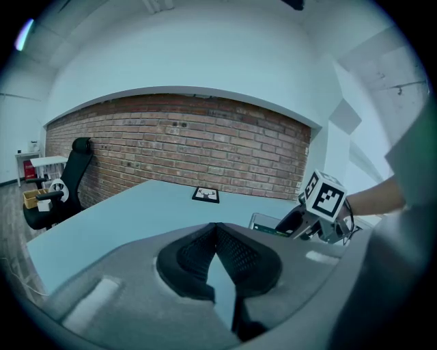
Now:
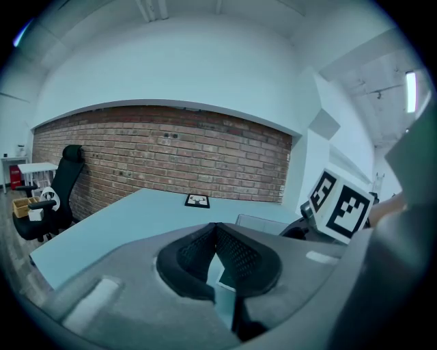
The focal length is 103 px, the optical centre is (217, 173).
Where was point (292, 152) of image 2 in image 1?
[311, 146]
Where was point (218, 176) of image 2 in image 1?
[229, 169]
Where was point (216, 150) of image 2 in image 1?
[228, 140]
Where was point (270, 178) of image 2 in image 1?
[286, 173]
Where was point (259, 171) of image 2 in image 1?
[275, 165]
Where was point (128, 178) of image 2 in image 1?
[136, 169]
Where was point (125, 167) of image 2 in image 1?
[133, 158]
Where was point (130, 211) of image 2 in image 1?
[132, 203]
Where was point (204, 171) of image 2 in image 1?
[215, 163]
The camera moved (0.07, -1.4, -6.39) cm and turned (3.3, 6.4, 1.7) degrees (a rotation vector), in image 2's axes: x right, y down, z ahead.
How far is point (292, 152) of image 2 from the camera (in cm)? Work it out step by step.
Same point in image 1: (311, 146)
Lens distortion: too large to triangulate
Estimated depth ≈ 86.1 cm
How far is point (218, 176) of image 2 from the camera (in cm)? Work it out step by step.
Same point in image 1: (229, 169)
Lens distortion: small
With the camera's turn undone = (229, 169) rotated by (-3.3, -6.4, -1.7) degrees = (217, 175)
Disparity in x = 217 - 218 = -1 px, too small to triangulate
Estimated depth ≈ 81.1 cm
